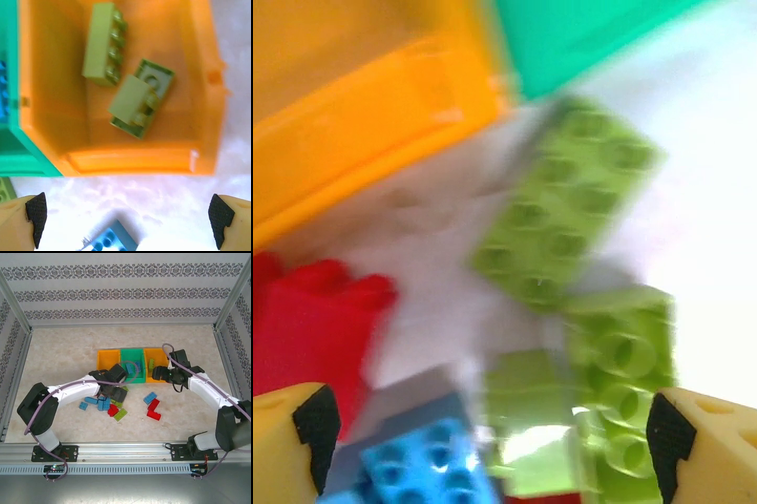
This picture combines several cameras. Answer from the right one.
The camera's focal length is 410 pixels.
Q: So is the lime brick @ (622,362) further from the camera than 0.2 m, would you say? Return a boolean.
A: false
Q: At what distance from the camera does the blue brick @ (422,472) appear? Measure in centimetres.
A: approx. 12 cm
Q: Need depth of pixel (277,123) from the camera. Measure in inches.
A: approx. 3 in
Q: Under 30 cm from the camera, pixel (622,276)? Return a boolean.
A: true
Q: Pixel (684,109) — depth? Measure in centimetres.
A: approx. 14 cm
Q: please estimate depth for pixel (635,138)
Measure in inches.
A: approx. 5 in
